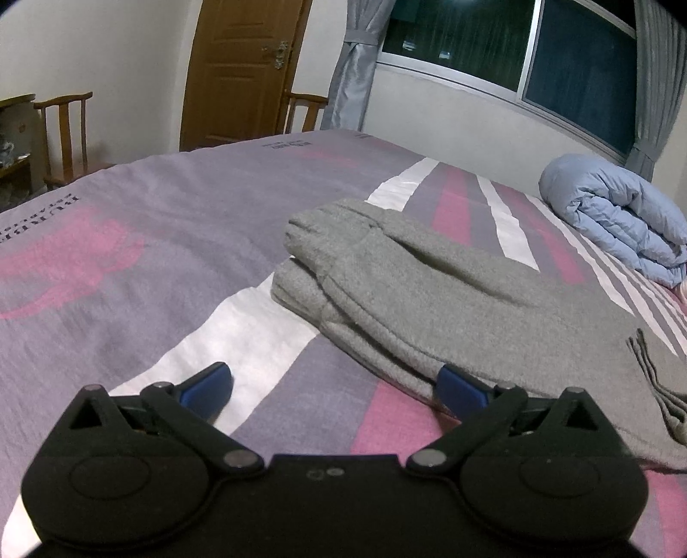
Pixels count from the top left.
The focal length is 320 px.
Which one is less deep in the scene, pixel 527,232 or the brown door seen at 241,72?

pixel 527,232

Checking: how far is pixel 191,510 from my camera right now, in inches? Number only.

1.6

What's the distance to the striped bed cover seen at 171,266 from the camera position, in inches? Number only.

7.8

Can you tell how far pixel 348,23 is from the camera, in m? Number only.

1.190

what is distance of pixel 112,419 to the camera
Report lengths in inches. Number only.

2.5

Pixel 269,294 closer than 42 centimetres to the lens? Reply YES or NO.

YES.

